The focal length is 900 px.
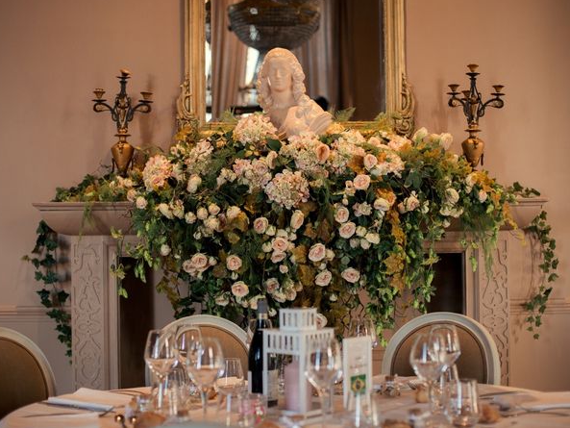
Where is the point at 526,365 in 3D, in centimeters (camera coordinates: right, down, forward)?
(128, 81, 482)

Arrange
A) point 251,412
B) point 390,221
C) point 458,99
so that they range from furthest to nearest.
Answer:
point 458,99 > point 390,221 > point 251,412

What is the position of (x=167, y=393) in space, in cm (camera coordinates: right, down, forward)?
(-29, 45, 225)

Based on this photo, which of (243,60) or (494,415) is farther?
(243,60)

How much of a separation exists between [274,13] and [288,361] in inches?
107

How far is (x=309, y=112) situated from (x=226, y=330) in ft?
4.55

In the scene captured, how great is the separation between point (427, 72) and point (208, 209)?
172 centimetres

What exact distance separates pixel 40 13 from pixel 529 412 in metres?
3.59

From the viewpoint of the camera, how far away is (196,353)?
2.17m

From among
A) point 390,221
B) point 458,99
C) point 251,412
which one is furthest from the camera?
point 458,99

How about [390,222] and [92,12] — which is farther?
[92,12]

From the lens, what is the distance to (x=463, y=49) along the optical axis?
16.0 ft

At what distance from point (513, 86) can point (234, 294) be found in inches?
82.0

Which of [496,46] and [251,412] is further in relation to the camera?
[496,46]

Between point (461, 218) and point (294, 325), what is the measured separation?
2.11 meters

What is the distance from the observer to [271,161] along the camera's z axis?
3675 mm

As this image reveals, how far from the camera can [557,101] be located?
4.92 metres

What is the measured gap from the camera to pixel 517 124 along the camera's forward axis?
4886mm

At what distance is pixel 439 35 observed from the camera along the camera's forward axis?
4.87 metres

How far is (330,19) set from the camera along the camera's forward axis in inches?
189

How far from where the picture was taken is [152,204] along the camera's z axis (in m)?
3.81

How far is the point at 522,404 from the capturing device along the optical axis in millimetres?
2309

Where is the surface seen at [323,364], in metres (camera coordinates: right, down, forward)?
(0.09, 0.33, 2.02)
